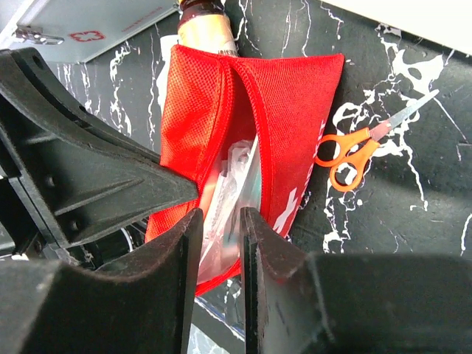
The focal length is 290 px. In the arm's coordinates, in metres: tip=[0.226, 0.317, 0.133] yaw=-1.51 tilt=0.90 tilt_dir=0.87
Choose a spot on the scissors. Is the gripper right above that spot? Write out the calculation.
Scissors: pixel (358, 158)
Where the gripper would land: (321, 168)
Error right in the picture ≈ 0.028 m
Error up in the picture ≈ 0.012 m
Picture right, in the arm's axes = (cos(yaw), sin(yaw)) = (cos(-1.51), sin(-1.51)) = (0.061, -0.998)
Picture up, in the arm's axes = (-sin(yaw), cos(yaw)) = (0.998, 0.061)
Move = error right * picture right + error up * picture up = 0.028 * (0.061, -0.998) + 0.012 * (0.998, 0.061) = (0.014, -0.027) m
New position = tip + move = (0.226, 0.317) + (0.014, -0.027) = (0.240, 0.290) m
Distance to move = sqrt(0.014^2 + (-0.027)^2) = 0.030 m
Lined up (within 0.02 m)? 0.030 >= 0.02, so no
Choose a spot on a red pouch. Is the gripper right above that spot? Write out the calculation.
Red pouch: pixel (225, 99)
Where the gripper would land: (321, 168)
Error right in the picture ≈ 0.005 m, after correcting for the viewing angle (in raw pixels, the point is left of the landing spot)
Error up in the picture ≈ 0.056 m
Picture right, in the arm's axes = (cos(yaw), sin(yaw)) = (cos(-1.51), sin(-1.51)) = (0.061, -0.998)
Picture up, in the arm's axes = (-sin(yaw), cos(yaw)) = (0.998, 0.061)
Move = error right * picture right + error up * picture up = 0.005 * (0.061, -0.998) + 0.056 * (0.998, 0.061) = (0.056, -0.002) m
New position = tip + move = (0.226, 0.317) + (0.056, -0.002) = (0.282, 0.315) m
Distance to move = sqrt(0.056^2 + (-0.002)^2) = 0.056 m
Lined up (within 0.02 m)? 0.056 >= 0.02, so no
